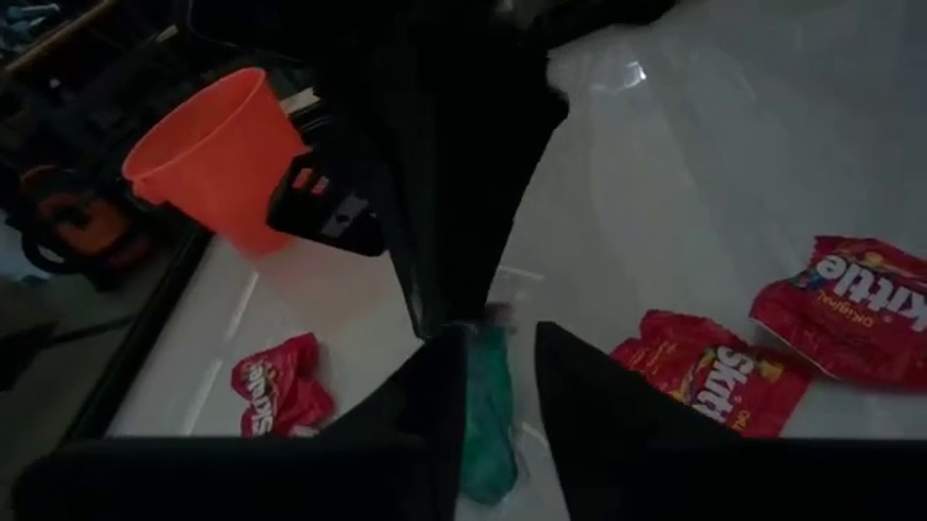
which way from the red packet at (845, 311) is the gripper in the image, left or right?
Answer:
Left.
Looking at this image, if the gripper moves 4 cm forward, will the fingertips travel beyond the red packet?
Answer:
Nope.
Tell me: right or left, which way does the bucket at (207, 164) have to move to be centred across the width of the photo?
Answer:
Right.
